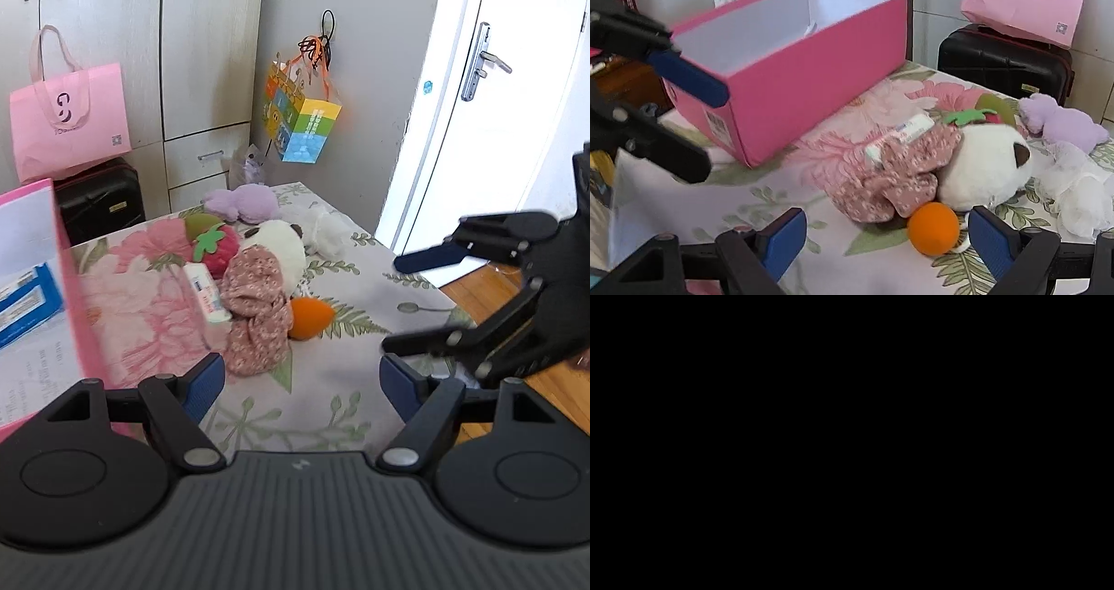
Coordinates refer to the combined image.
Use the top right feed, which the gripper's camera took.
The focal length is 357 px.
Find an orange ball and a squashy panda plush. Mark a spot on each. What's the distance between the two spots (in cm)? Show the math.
Orange ball: at (933, 234), depth: about 25.2 cm
Squashy panda plush: at (985, 167), depth: about 26.5 cm
Gap in the image plane: about 6.3 cm
Depth gap = 26.5 - 25.2 = 1.3 cm
Straight-line distance = sqrt(gap in the image plane^2 + depth gap^2) = sqrt(6.3^2 + 1.3^2) = 6.4 cm
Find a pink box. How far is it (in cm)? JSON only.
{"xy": [804, 77], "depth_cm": 35.7}
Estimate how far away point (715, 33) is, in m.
0.449
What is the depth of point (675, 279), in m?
0.063
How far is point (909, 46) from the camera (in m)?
1.338
